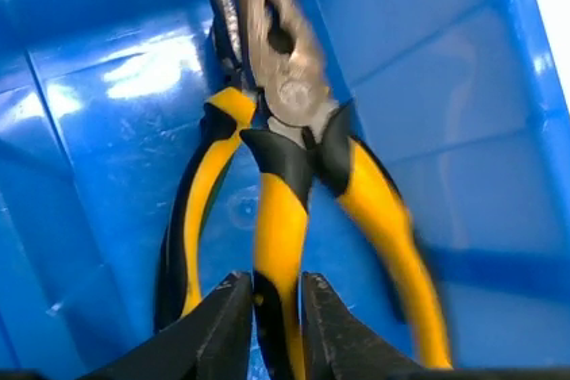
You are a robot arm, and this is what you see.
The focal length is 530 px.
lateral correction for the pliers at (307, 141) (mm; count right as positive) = 9
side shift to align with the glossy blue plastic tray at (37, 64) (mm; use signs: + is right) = -95
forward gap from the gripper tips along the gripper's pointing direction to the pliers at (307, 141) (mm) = 16
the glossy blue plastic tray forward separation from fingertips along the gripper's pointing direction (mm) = 98
